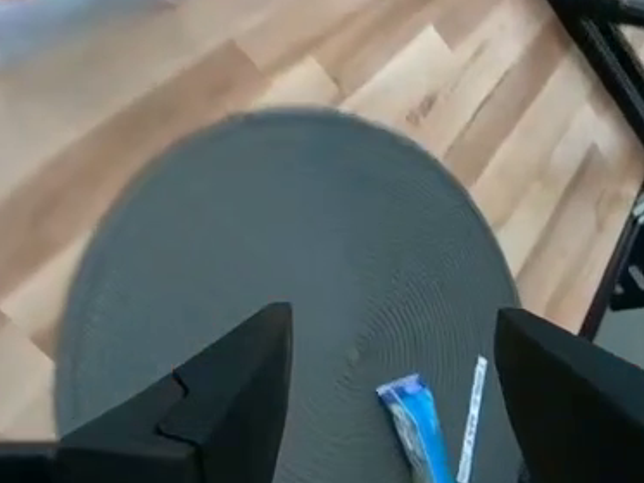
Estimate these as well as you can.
Of the two, the spot at pixel <82, 333> and the spot at pixel <484, 368>, the one nearest the camera is the spot at pixel <82, 333>.
In camera coordinates, the blue bar located at <422, 439> has a depth of 383 millimeters.
As the crow flies, the spot at pixel <618, 87> to the blue bar located at <422, 439> is 520 millimeters.
Of the spot at pixel <618, 87> and the spot at pixel <142, 426>, the more remote from the camera is the spot at pixel <618, 87>.
Straight-line distance, the spot at pixel <629, 221> to the spot at pixel <484, 368>: 309 millimeters.
The distance of the spot at pixel <82, 333> from the spot at pixel <601, 137> is about 589 millimeters.
Of the spot at pixel <601, 137> and the spot at pixel <140, 64>, the shallower in depth is the spot at pixel <140, 64>.
